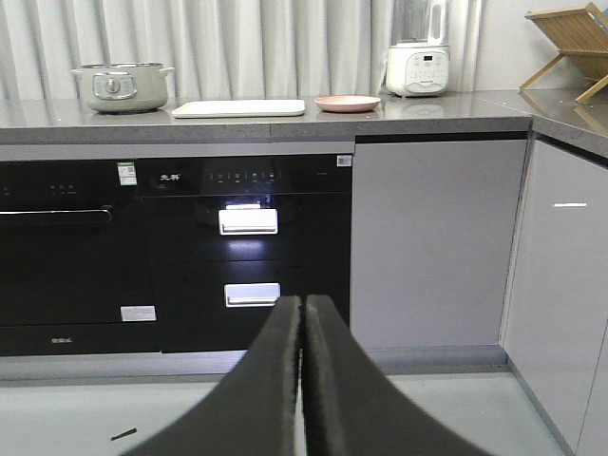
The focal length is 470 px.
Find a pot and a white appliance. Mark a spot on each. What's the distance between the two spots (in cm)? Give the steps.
Pot: at (115, 87), depth: about 134.8 cm
White appliance: at (416, 62), depth: about 158.2 cm
Difference across the image: about 92.5 cm
Depth difference = 158.2 - 134.8 = 23.4 cm
Straight-line distance = sqrt(difference across the image^2 + depth difference^2) = sqrt(92.5^2 + 23.4^2) = 95.4 cm
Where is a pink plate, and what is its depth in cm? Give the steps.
Position in the image: (338, 104)
Opposite edges: (316, 104), (377, 104)
Apparent size = 377 - 316 = 61 px
True size: about 17.5 cm
Distance = focal length * true size / apparent size = 470 * 17.5 / 61 = 134.8 cm
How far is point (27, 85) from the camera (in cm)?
181.8
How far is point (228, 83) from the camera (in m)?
1.805
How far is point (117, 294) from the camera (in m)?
1.405
